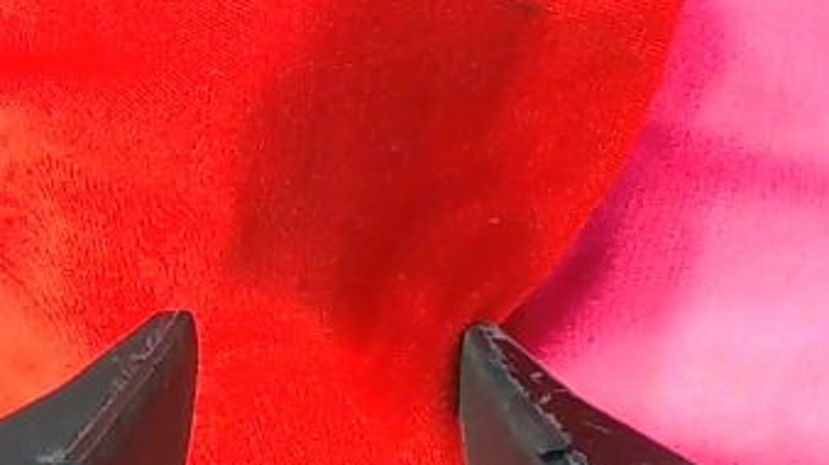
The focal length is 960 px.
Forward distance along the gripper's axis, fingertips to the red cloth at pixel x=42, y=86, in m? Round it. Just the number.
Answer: 0.04
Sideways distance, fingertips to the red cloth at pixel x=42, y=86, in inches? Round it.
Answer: left: 2
